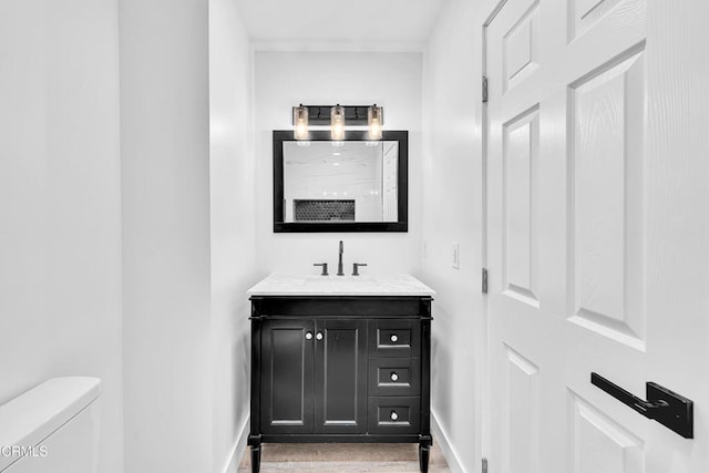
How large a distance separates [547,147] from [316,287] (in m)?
1.40

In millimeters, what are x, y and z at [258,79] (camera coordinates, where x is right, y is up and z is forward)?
(-648, 1064, 2840)

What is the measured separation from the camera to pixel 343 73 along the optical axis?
2867 mm

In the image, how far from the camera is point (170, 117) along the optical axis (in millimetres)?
1740

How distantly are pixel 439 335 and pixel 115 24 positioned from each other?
2.14 metres

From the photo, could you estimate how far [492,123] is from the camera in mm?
1604

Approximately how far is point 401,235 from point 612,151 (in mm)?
2008

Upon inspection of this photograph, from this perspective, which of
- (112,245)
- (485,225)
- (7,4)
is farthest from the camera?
(485,225)

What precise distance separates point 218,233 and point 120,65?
2.59 ft

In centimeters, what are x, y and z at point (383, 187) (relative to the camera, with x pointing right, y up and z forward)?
(20, 34, 289)

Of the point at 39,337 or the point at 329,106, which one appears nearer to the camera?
the point at 39,337

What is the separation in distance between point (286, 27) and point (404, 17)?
2.36ft

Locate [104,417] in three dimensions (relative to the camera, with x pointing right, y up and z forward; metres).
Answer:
(-0.72, -0.52, 1.21)

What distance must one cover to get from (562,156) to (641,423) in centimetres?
64

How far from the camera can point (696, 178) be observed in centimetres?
71

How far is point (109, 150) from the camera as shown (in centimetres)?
118

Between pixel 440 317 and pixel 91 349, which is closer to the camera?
pixel 91 349

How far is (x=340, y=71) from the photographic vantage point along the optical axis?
2.86 metres

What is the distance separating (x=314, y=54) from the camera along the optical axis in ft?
9.36

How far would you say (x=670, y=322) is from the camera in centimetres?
75

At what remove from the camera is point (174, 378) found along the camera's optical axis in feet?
5.83

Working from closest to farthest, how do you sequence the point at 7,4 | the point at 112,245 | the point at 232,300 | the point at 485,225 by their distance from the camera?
the point at 7,4 < the point at 112,245 < the point at 485,225 < the point at 232,300

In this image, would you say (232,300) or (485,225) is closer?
(485,225)
